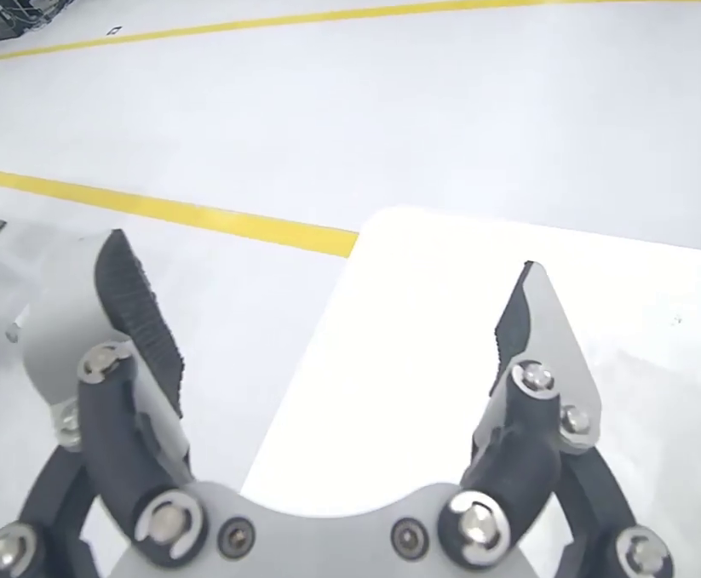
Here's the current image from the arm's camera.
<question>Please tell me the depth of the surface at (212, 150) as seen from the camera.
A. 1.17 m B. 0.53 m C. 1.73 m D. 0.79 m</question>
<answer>C. 1.73 m</answer>
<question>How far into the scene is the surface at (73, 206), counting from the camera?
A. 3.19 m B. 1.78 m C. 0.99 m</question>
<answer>B. 1.78 m</answer>
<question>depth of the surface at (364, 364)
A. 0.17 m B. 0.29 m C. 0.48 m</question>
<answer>C. 0.48 m</answer>
